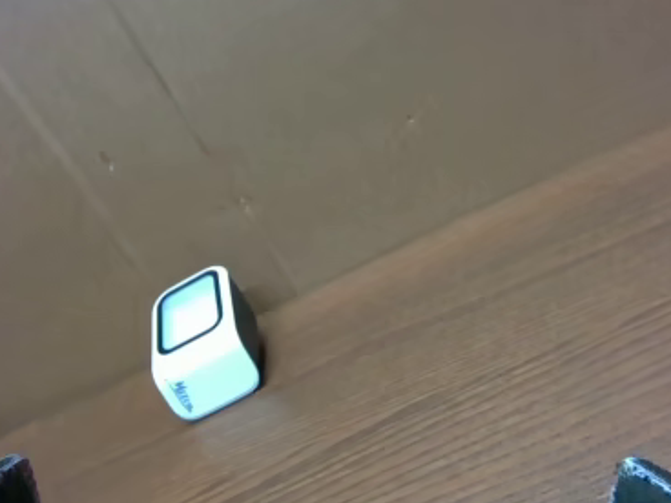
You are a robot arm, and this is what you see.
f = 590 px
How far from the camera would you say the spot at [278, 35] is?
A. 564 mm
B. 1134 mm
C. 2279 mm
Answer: A. 564 mm
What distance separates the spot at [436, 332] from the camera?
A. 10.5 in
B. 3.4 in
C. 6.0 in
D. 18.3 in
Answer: D. 18.3 in
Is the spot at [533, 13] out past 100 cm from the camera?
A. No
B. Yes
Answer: A. No
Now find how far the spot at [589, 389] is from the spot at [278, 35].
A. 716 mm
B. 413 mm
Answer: B. 413 mm
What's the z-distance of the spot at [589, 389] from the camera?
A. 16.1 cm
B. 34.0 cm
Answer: B. 34.0 cm
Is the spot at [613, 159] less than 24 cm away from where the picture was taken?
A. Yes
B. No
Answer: B. No
